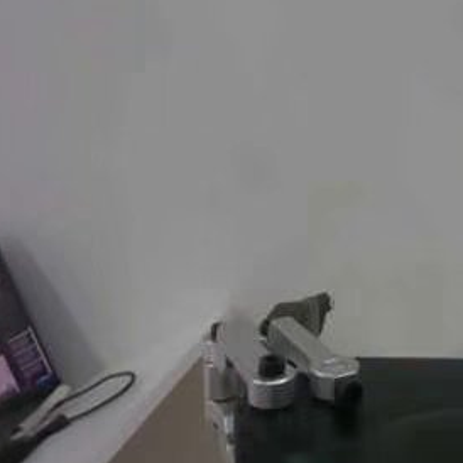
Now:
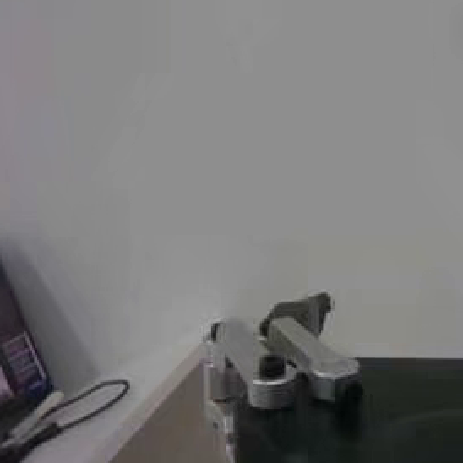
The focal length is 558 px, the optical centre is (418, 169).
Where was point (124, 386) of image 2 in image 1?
[130, 377]
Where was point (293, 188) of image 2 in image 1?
[292, 179]
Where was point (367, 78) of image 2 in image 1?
[363, 68]
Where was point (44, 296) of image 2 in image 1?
[48, 292]
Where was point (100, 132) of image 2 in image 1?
[98, 128]
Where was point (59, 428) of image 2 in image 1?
[68, 420]
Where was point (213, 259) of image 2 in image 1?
[215, 251]
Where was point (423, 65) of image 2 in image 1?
[418, 53]
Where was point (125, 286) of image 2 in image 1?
[128, 280]
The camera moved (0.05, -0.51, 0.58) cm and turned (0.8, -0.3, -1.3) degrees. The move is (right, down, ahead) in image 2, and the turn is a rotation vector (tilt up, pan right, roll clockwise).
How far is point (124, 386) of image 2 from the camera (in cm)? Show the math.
Match in image 1: (130, 377)
Lens distortion: small
With the camera's turn undone = (130, 377) rotated by (-0.8, 0.3, 1.3) degrees = (127, 379)
Disparity in y = 379 - 386 = -7 px, too small to triangulate
Depth by eye ≈ 62.7 cm
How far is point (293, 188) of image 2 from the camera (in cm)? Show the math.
Match in image 1: (292, 179)
Lens distortion: small
With the camera's turn undone = (292, 179) rotated by (-0.8, 0.3, 1.3) degrees = (295, 184)
Disparity in y = 184 - 188 = -4 px, too small to triangulate
Depth by eye ≈ 70.4 cm
